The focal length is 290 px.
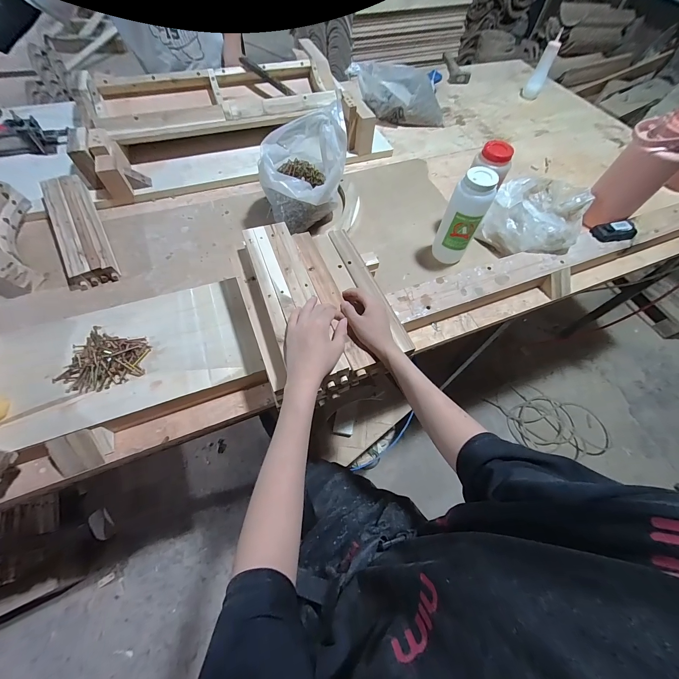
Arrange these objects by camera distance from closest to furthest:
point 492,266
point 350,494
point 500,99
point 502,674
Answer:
point 502,674 < point 350,494 < point 492,266 < point 500,99

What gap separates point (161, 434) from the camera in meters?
0.51

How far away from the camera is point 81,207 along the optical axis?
699 millimetres

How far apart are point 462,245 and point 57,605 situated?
67.84 inches

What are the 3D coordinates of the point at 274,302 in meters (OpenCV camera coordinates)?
(-0.103, -0.058, 0.457)

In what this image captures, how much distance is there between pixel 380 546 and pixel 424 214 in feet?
2.56

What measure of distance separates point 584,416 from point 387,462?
1.02 m

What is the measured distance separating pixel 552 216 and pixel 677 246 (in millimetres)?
420

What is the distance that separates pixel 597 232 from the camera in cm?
75.4

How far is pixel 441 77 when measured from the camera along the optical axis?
48.77 inches

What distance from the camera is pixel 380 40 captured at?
1.57 m

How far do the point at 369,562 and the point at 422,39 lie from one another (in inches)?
93.32

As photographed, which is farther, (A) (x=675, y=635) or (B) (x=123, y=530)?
(B) (x=123, y=530)

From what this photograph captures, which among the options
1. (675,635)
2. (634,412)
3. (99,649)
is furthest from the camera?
(634,412)

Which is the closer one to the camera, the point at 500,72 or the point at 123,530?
the point at 123,530

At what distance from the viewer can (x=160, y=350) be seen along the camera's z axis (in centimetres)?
53.8

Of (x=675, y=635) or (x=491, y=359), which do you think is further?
(x=491, y=359)

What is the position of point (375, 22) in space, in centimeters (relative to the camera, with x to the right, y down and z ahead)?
(18.5, -164.9, 150.6)

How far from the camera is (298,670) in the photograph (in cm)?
20.9

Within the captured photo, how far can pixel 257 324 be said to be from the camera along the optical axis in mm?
483

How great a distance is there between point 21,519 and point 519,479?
4.456ft

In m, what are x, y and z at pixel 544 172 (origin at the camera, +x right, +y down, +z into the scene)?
(0.694, -0.566, 0.978)

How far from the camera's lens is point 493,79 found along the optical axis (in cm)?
126.9
